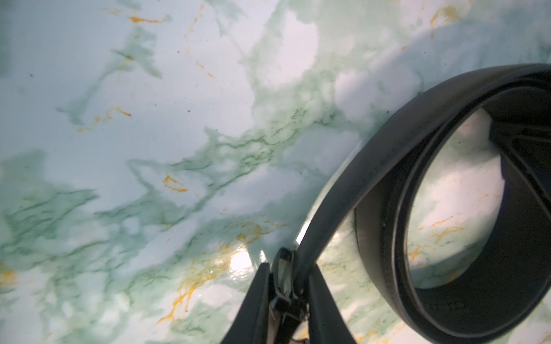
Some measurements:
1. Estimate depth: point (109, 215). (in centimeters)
Its depth is about 10.2 cm.
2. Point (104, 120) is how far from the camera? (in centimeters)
9.3 cm or so.
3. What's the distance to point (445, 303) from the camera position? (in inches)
Approximately 5.5 in.
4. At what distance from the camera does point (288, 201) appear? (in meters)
Point (288, 201) sits about 0.117 m away.
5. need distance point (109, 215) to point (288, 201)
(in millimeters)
The distance is about 91 mm.
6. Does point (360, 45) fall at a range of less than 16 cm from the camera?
yes
